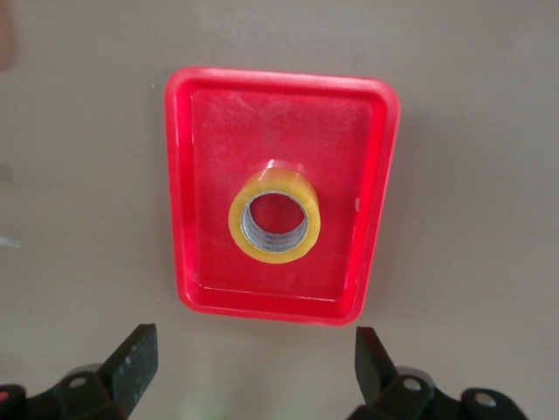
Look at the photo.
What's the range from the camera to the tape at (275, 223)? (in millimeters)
465 millimeters
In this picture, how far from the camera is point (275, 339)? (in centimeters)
54.3 centimeters
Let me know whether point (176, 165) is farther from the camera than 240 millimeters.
yes
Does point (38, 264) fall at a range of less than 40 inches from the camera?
yes
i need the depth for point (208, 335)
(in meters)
0.550 meters
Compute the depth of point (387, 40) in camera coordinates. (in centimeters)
37.1 centimeters
